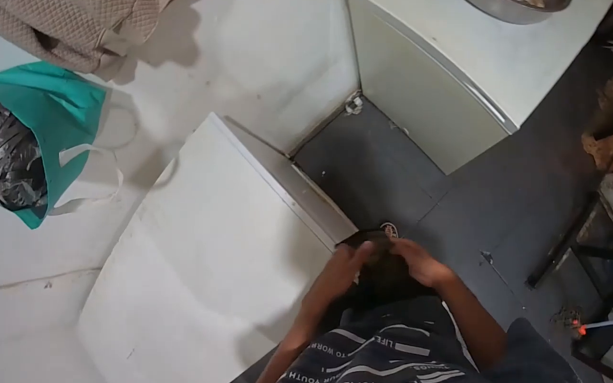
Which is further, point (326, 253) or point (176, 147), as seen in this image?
point (176, 147)

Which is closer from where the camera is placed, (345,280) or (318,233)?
(345,280)

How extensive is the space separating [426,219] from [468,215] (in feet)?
0.727

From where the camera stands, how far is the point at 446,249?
1309 millimetres

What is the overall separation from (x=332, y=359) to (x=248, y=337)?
361 mm

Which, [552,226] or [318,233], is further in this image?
[552,226]

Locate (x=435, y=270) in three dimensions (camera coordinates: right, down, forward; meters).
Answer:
(0.240, 0.146, 0.494)

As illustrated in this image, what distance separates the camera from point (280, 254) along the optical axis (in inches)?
26.11

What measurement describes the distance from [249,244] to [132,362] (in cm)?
66.9

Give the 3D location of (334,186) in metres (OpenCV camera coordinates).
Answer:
(0.144, -0.026, 1.504)

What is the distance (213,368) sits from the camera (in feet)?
2.268

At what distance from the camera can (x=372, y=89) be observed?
4.447 feet

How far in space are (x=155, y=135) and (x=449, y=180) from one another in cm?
128.3

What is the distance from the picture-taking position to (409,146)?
1.395m

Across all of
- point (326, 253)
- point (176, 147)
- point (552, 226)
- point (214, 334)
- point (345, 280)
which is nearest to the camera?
point (345, 280)

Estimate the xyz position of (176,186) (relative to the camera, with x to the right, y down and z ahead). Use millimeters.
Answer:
(-360, -19, 755)

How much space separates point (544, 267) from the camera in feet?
3.684

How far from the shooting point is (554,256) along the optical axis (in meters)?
1.110

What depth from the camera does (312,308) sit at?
44.7 centimetres

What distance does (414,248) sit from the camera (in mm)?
533

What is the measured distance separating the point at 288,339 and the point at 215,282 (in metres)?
0.347

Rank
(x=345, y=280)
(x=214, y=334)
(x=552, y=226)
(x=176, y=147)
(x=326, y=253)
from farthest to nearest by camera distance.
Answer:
(x=552, y=226)
(x=176, y=147)
(x=214, y=334)
(x=326, y=253)
(x=345, y=280)

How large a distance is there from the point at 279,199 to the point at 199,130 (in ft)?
1.007
